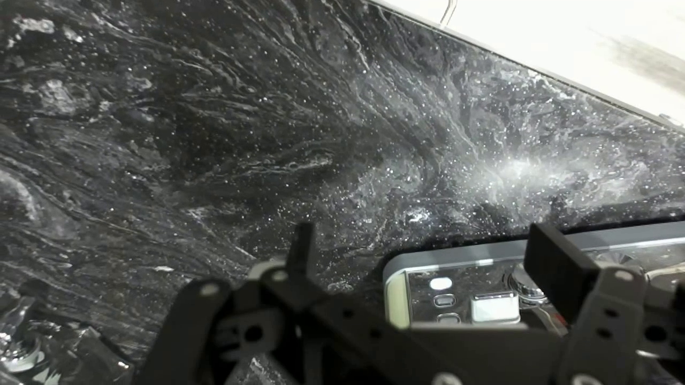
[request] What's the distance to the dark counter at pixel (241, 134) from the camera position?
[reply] 293 mm
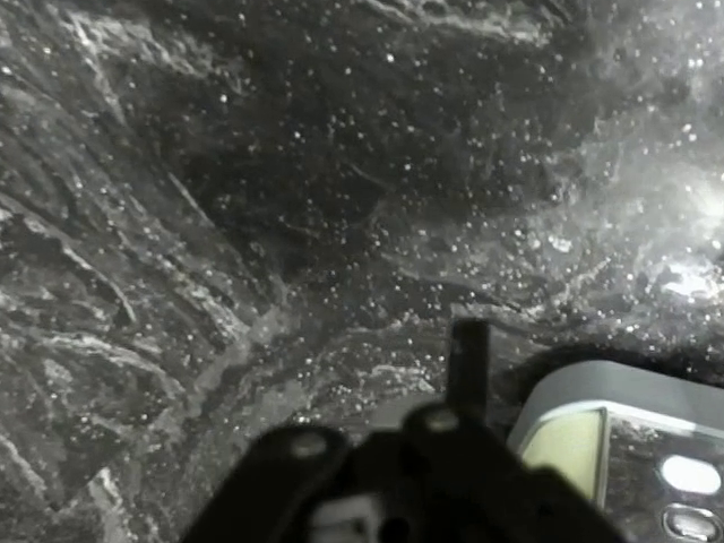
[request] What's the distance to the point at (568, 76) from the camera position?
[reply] 214 mm
